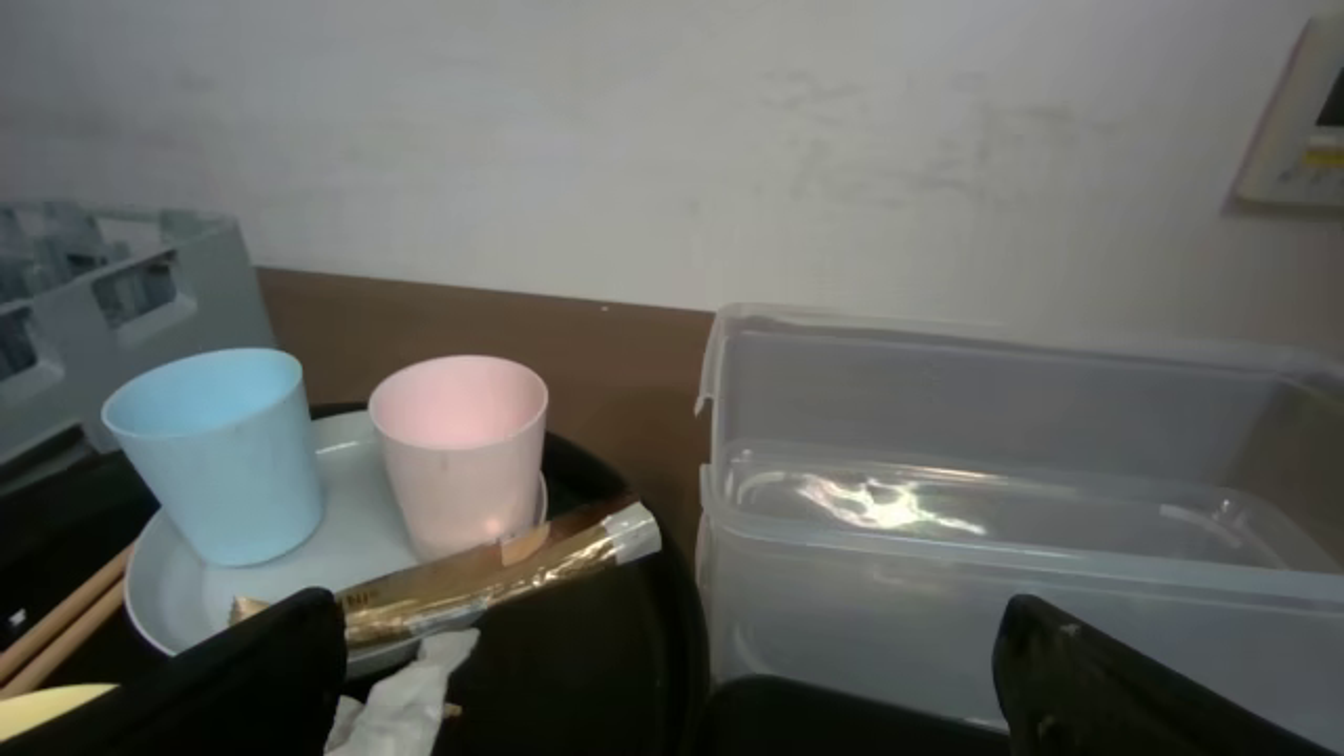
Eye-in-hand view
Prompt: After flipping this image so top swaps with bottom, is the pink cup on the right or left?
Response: left

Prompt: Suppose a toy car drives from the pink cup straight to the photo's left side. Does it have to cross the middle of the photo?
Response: no

